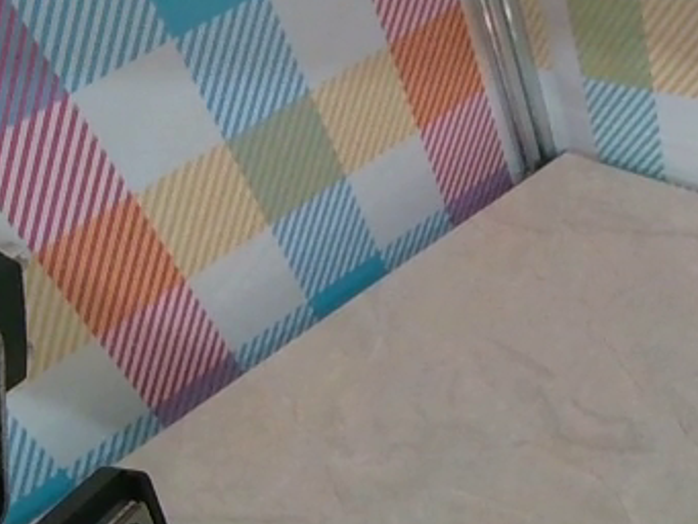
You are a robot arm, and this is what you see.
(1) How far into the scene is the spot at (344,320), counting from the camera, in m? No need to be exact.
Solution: 0.71 m.
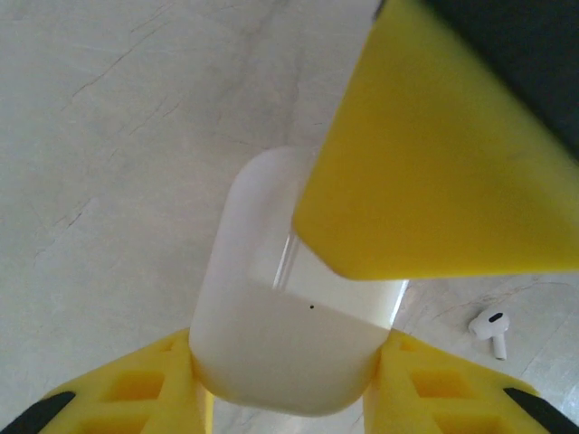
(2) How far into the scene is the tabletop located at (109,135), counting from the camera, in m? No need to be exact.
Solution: 0.18 m.
